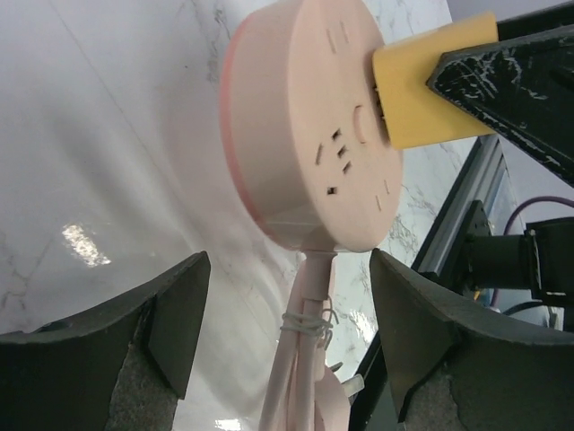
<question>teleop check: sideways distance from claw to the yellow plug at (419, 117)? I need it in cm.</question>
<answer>Something like 5.1 cm to the right.</answer>
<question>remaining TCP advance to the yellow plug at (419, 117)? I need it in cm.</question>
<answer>3.5 cm more.</answer>
